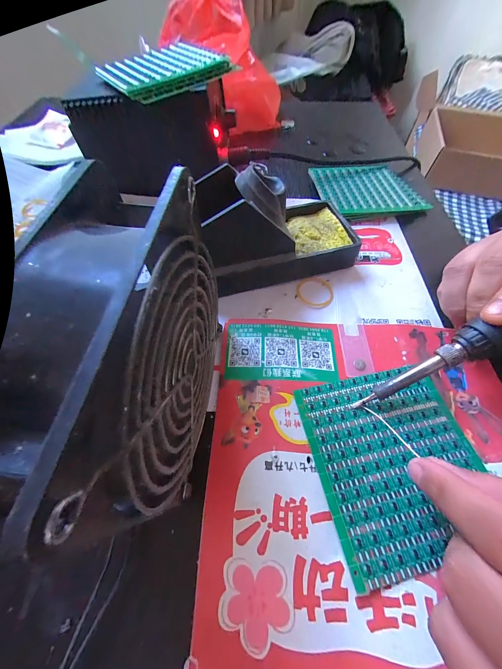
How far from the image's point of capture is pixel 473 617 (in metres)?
0.082

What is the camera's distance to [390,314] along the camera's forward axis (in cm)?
20.7

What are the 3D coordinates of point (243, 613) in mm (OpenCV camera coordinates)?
(-4, 131, 117)

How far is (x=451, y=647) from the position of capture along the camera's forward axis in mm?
86

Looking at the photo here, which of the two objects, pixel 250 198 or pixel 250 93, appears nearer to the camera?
pixel 250 198

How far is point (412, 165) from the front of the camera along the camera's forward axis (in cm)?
33.4

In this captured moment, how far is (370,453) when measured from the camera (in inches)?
5.83

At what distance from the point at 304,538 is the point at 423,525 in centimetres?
6.3

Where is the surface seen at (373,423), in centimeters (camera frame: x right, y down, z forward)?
(7.7, 5.6, 15.7)

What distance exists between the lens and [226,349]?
0.187 m

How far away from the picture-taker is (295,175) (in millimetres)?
328

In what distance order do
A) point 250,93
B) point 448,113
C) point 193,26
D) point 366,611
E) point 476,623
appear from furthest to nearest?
point 448,113 → point 193,26 → point 250,93 → point 366,611 → point 476,623

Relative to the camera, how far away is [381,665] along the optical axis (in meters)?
0.108

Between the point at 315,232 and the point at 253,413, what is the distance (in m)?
0.171

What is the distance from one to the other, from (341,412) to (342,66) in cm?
139.6

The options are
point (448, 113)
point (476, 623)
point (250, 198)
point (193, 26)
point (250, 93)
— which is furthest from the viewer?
point (448, 113)

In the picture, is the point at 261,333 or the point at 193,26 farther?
the point at 193,26

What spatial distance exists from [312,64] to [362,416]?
4.273ft

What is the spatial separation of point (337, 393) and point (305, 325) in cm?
5.8

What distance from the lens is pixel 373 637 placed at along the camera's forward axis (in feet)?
0.369

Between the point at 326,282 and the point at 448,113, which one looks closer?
the point at 326,282

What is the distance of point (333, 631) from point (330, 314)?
181 mm

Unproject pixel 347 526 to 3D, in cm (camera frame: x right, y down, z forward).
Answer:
(5.0, 10.0, 13.0)
